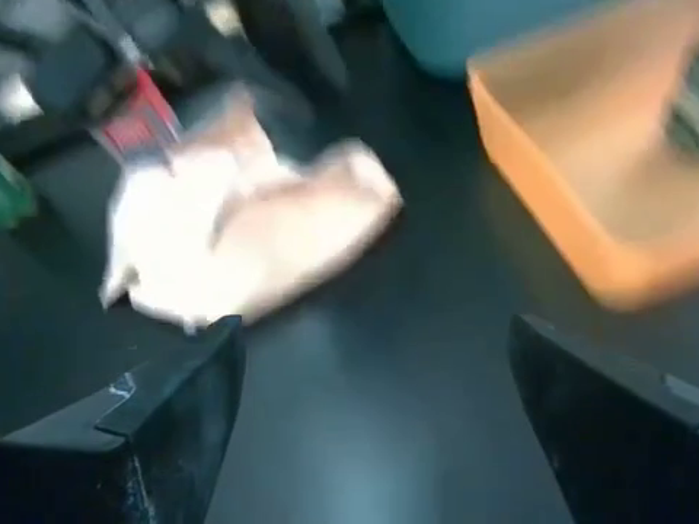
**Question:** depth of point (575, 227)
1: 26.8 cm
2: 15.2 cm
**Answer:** 1

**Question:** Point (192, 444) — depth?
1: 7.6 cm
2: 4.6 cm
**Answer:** 1

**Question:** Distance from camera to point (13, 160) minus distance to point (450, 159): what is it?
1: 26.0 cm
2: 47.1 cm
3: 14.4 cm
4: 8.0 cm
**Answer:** 3

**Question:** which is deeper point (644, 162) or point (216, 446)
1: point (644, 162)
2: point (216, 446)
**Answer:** 1

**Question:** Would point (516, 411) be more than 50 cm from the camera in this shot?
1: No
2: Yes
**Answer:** 1

